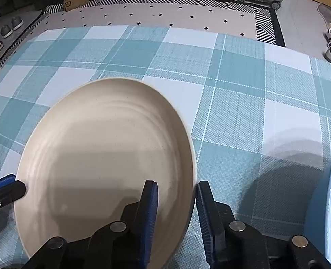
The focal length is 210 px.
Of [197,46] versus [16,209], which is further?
[197,46]

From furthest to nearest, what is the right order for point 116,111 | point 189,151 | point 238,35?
point 238,35 → point 116,111 → point 189,151

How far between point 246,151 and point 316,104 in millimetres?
136

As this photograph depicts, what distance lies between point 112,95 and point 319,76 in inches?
12.00

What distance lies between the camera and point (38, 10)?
5.614ft

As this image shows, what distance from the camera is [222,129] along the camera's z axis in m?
0.23

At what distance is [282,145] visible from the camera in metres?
0.21

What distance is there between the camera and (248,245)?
0.06m

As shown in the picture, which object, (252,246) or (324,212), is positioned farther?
(324,212)

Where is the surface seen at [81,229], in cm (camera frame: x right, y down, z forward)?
(-7.4, 8.2, 15.7)

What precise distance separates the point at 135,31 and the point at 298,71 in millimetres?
284

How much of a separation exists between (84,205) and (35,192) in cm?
5.9

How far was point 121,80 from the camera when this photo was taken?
0.18 metres

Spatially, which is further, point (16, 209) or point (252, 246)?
point (16, 209)

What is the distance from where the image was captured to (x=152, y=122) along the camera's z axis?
0.17 meters

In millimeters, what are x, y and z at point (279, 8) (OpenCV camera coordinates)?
(891, -1010, 1239)

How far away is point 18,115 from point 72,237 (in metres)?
0.24

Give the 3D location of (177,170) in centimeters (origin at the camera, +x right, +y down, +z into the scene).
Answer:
(0.9, 2.7, 15.3)

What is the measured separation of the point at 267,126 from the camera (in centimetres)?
22.1

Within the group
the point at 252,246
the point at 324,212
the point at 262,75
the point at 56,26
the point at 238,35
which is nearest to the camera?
the point at 252,246

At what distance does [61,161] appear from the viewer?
0.19 m

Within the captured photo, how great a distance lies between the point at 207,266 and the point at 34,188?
0.606 ft

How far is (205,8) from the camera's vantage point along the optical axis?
1267 millimetres
